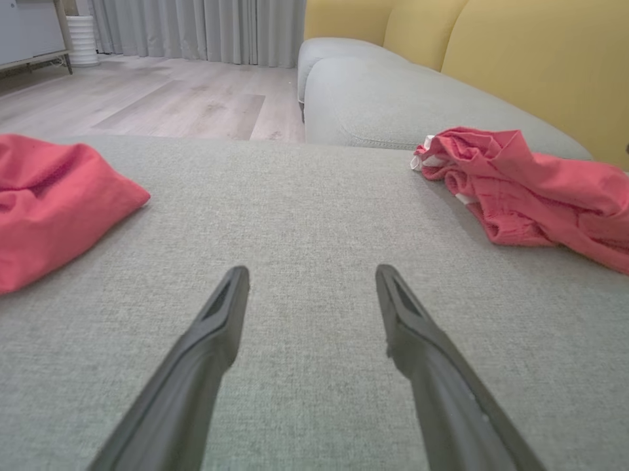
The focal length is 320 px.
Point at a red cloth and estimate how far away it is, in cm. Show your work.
Pixel: (550, 200)
Edge pixels: (528, 245), (560, 158)
Size in the image = √((560 - 528)² + (245 - 158)²) = 93 px
Physical size ≈ 6.1 cm
Depth = focal length · physical size / size in the image = 320 · 6.1 / 93 = 21.0 cm
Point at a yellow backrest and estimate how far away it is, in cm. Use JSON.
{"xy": [612, 66], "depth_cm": 65.4}
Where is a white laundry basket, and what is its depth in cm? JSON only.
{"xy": [82, 25], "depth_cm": 238.4}
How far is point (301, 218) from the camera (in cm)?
24.4
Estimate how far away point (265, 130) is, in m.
1.605
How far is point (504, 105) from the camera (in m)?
0.803
